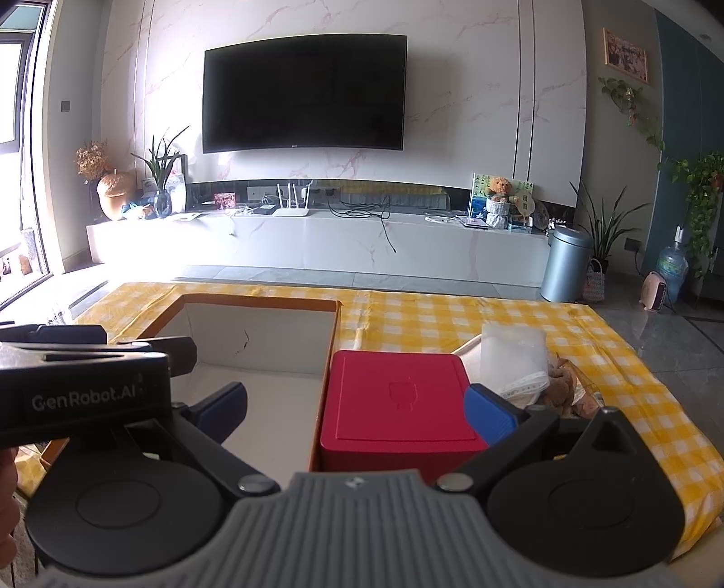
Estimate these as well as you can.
- Measure pixel (246, 209) to pixel (402, 345), straight line. I need it in millimetres. Leave out the unit.
= 1655
- Measure pixel (534, 371) to pixel (550, 135), straight line. I need it in millimetres. Leave out the unit.
= 1947
- Measure pixel (418, 378) to pixel (299, 396), straight line. I need it in millimetres. Leave out the unit.
= 186
- Tell me the distance from the viewpoint to pixel (299, 396). I need it in millimetres. Leave out the unit.
= 404
- Estimate depth: pixel (550, 135). I need it in millimetres. Leave out the unit.
= 1613
- Which has the larger distance to the camera, pixel (119, 96) or pixel (402, 345)?
= pixel (119, 96)
- Find out if pixel (246, 209) is farther than 800 mm from the camera
True or false?
= true
